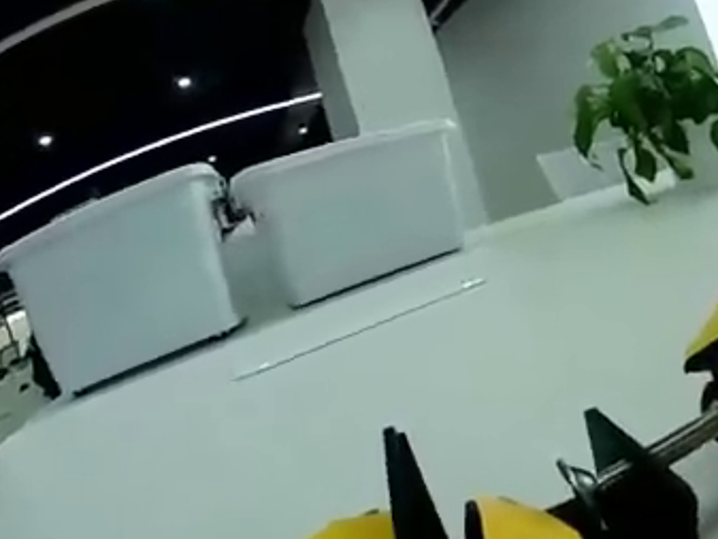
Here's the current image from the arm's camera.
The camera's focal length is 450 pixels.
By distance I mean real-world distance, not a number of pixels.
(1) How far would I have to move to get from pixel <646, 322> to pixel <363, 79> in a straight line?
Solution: approx 2.96 metres
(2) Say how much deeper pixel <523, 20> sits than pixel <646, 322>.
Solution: Pixel <523, 20> is 2.84 metres farther back.
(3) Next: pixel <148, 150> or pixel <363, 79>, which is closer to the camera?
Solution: Pixel <363, 79>, I think.
